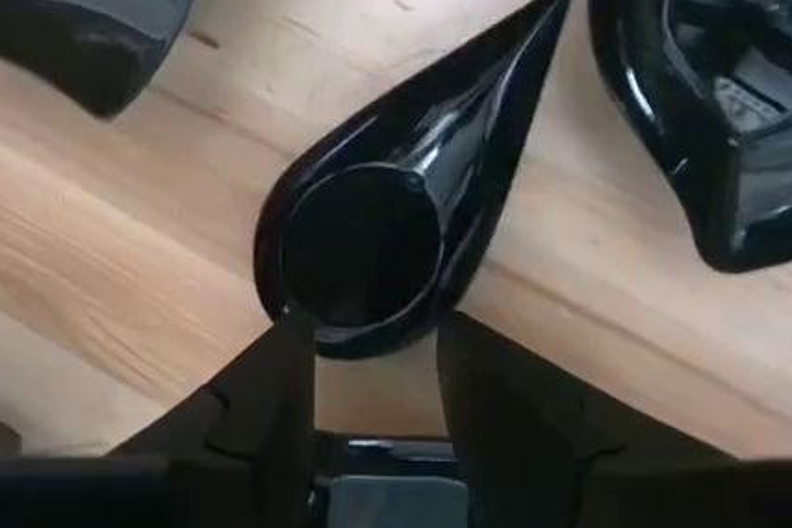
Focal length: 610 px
Operator: What 3D move, in the hand's own frame, puts the fingertips on the black teardrop plate at [383, 208], in centimeters? A rough figure will do.
Robot: Right: 0 centimetres, up: 2 centimetres and forward: 2 centimetres
